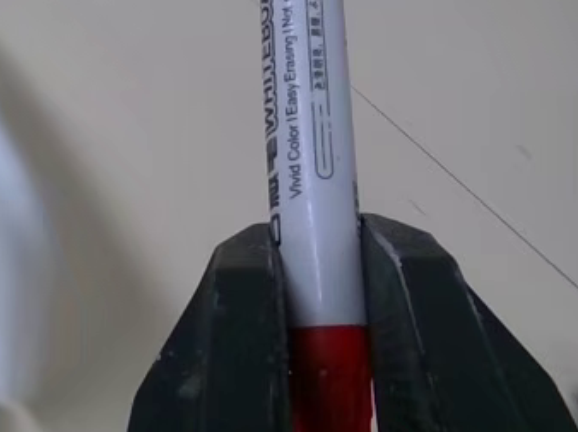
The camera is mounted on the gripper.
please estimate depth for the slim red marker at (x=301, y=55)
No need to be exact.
10 centimetres
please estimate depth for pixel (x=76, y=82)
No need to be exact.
29 centimetres
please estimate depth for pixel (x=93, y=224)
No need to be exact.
25 centimetres
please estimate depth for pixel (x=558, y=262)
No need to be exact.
27 centimetres
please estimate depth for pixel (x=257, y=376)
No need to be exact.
7 centimetres
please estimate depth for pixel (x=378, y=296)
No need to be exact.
8 centimetres
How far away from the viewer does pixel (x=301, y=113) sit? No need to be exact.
10 centimetres
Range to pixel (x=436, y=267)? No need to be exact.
8 centimetres
